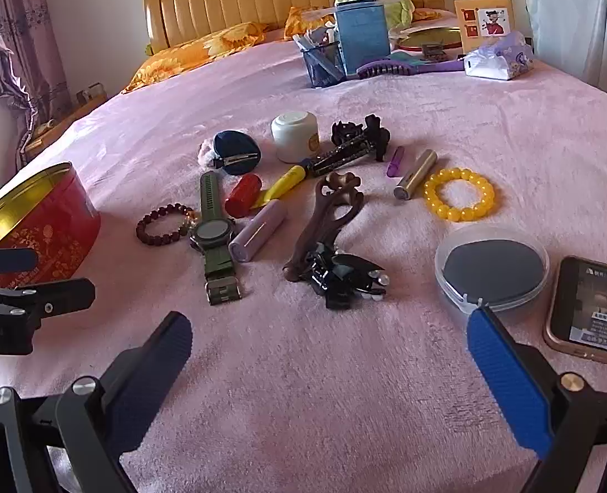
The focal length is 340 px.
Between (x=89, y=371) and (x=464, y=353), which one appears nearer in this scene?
(x=464, y=353)

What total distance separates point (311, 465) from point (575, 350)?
0.508 feet

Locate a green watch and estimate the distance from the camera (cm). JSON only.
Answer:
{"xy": [212, 228], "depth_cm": 32.2}

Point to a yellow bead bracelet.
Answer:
(459, 195)

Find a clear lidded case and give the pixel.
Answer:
(492, 267)

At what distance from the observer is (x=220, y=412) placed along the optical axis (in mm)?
170

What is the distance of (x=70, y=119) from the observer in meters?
1.767

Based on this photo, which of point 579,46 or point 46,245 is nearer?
point 46,245

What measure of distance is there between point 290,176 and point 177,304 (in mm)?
188

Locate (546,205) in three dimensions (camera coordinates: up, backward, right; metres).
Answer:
(0.032, -0.238, 0.208)

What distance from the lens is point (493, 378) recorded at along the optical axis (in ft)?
0.283

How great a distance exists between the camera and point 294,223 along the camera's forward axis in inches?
12.53

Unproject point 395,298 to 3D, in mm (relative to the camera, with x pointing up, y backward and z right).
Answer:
(-34, -210, 58)

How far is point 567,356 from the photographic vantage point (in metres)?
0.144

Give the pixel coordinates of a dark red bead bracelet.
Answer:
(163, 224)

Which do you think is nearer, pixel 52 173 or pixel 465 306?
pixel 465 306

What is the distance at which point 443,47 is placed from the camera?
0.737 meters

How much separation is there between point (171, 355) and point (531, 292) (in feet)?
0.583

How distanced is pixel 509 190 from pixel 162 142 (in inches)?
22.07

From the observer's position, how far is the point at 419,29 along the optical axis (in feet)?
3.179

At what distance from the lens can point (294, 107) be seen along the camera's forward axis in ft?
1.899
